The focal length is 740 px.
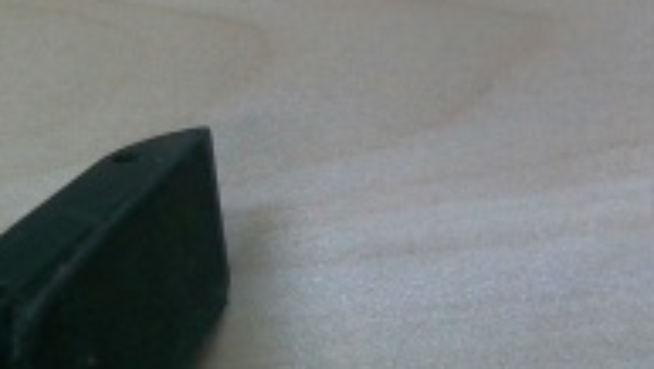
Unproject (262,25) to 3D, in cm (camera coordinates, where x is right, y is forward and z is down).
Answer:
(-1.0, 12.0, -2.6)

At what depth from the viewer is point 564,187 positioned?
0.328 feet

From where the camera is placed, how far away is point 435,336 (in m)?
0.096

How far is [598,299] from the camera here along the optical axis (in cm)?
9.3

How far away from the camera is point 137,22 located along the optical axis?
12.5cm

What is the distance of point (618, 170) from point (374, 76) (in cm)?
3.9

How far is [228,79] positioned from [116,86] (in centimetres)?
1.7

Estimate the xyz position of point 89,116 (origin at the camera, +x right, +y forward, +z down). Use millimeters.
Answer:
(-34, 119, -11)

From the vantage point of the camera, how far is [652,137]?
0.330ft

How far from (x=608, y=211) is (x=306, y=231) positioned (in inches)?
1.64

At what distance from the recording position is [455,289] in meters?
0.098

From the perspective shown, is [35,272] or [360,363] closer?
[35,272]

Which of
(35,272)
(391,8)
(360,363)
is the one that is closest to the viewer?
(35,272)

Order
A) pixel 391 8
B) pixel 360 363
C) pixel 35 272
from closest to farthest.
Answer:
1. pixel 35 272
2. pixel 360 363
3. pixel 391 8

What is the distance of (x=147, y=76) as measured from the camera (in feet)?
0.394

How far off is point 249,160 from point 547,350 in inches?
1.95

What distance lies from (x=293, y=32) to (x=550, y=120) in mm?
43

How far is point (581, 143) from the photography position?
0.335 feet

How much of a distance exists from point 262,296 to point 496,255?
31 millimetres

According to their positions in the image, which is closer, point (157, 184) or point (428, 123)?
point (157, 184)

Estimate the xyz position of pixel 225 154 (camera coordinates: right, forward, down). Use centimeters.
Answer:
(-1.4, 11.2, -0.5)

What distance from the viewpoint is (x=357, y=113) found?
4.37 inches

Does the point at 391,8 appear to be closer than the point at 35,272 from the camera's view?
No
